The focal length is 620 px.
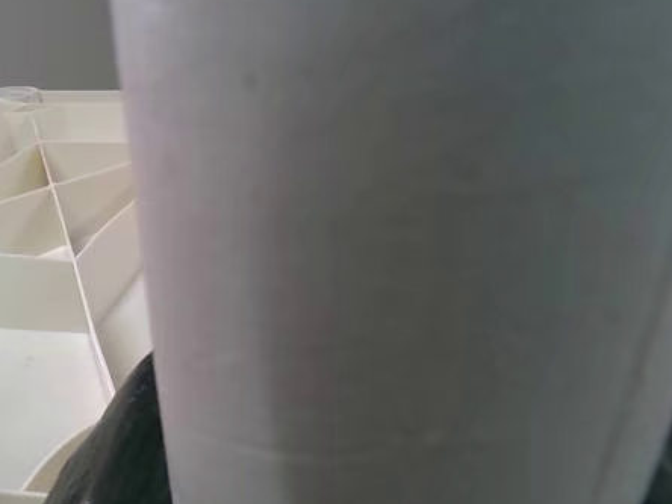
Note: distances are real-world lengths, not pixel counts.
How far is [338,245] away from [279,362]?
1.2 centimetres

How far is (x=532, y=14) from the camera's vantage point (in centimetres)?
4.1

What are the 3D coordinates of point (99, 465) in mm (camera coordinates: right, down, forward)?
(-24, 21, 59)

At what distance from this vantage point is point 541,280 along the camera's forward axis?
0.049 m

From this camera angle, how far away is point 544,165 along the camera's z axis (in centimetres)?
4.5

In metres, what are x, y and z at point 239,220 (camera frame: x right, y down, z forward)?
(-0.008, -0.003, 0.049)

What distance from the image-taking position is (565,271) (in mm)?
49

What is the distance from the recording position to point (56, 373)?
0.714ft

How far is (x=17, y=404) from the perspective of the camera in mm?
199

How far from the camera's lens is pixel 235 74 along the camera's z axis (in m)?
0.046

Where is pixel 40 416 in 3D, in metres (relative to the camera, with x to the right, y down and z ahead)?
(-0.098, 0.055, 0.194)

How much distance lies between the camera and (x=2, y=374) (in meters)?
0.215

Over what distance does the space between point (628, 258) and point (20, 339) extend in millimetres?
241

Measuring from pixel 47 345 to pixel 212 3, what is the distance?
0.224m

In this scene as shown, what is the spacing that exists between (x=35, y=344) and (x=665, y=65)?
9.50 inches

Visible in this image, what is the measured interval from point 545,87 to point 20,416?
0.666ft

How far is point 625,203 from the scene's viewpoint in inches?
1.88
